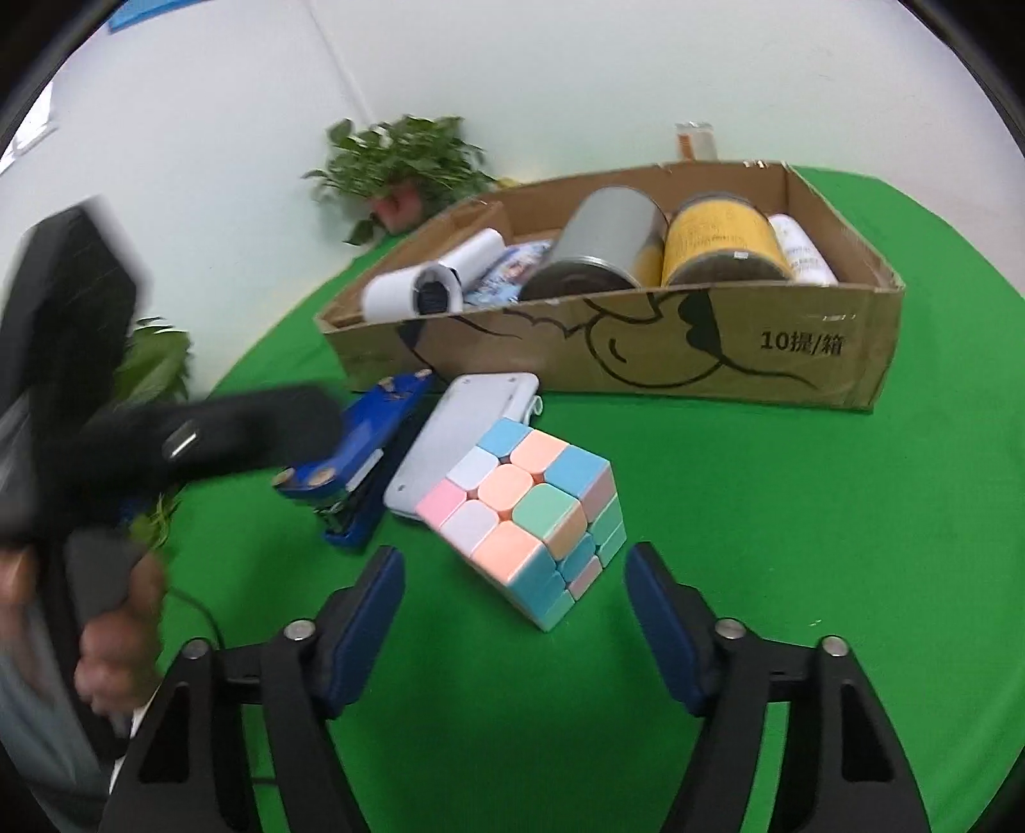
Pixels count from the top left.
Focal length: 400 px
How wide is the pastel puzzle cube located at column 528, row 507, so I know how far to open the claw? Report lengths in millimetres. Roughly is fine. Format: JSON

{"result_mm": 79}

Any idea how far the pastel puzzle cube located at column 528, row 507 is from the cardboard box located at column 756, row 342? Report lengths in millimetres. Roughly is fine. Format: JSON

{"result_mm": 148}

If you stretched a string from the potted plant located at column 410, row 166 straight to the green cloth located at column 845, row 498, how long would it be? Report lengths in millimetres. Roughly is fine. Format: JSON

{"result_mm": 1062}

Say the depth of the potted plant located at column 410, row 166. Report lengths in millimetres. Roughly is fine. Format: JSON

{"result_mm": 789}

